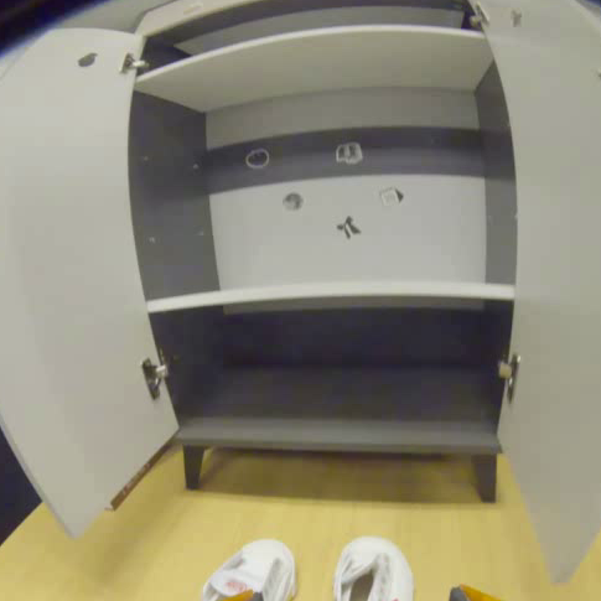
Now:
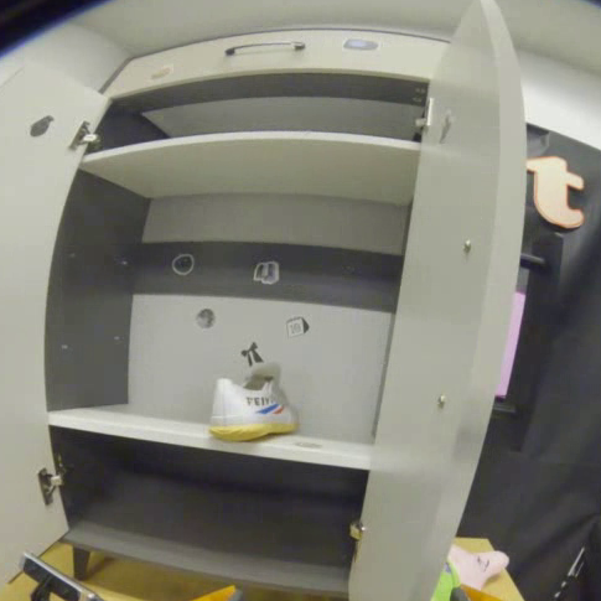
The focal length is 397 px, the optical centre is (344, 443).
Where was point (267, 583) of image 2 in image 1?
[404, 444]
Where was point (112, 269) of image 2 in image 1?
[184, 172]
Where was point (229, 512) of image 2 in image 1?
[354, 388]
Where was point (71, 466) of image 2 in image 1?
[174, 358]
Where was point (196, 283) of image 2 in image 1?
[275, 173]
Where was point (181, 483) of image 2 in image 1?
[293, 371]
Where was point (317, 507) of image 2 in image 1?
[443, 377]
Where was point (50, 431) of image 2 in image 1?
[150, 320]
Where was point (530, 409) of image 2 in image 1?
out of view
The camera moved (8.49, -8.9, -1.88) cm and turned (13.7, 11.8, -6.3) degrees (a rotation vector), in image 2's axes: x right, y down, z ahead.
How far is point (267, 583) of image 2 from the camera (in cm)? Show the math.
Match in image 1: (404, 444)
Lens distortion: too large to triangulate
Depth by eye ≈ 49.8 cm
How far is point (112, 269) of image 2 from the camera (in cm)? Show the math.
Match in image 1: (184, 172)
Lens distortion: too large to triangulate
Depth by eye ≈ 54.3 cm
